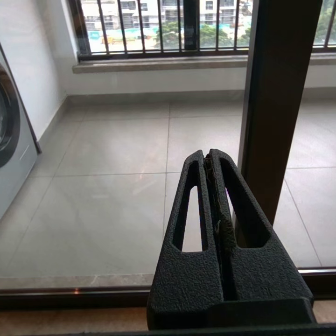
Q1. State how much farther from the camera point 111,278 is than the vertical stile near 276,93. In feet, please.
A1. 1.9 feet

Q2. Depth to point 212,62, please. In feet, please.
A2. 6.6 feet

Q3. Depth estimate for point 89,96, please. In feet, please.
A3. 7.1 feet

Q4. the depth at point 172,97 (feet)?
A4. 7.0 feet

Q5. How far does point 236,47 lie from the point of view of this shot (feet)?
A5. 6.7 feet

